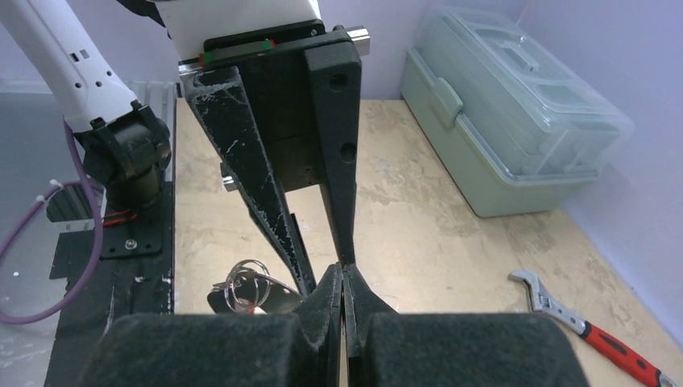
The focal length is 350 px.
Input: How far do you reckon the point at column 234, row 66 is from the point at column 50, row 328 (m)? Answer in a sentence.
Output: That's roughly 0.408 meters.
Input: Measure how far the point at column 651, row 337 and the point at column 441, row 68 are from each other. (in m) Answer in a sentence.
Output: My estimate is 0.569 meters.
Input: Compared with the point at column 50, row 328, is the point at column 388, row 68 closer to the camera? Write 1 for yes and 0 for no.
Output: 0
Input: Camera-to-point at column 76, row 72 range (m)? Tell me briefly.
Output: About 0.351 meters.
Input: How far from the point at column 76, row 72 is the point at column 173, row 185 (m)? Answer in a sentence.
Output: I get 0.213 meters.
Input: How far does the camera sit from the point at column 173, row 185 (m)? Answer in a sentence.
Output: It's about 0.536 meters away.
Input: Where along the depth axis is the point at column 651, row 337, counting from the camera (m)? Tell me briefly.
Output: 0.535 meters.
